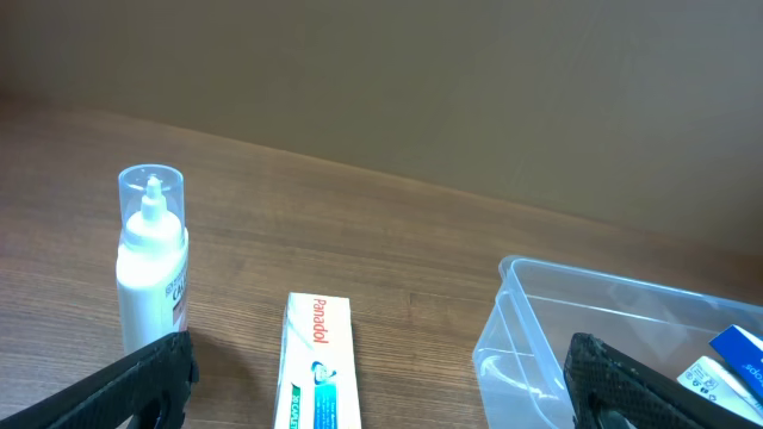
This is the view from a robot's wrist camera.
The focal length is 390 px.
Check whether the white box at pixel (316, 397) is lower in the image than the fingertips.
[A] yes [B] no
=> [A]
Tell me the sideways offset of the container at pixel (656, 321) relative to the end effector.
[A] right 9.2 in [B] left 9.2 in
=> [A]
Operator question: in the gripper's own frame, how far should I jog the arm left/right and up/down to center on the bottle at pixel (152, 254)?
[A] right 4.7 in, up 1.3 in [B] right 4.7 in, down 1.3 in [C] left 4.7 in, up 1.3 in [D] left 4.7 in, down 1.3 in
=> [D]
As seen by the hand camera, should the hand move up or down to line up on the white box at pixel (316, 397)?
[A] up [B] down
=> [B]
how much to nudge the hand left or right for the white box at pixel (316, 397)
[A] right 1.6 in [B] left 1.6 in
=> [B]
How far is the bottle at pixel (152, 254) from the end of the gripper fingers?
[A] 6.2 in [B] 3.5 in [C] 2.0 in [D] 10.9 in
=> [A]
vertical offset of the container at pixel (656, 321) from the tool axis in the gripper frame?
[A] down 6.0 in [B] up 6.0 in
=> [A]
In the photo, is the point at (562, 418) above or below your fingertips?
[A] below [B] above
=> [A]
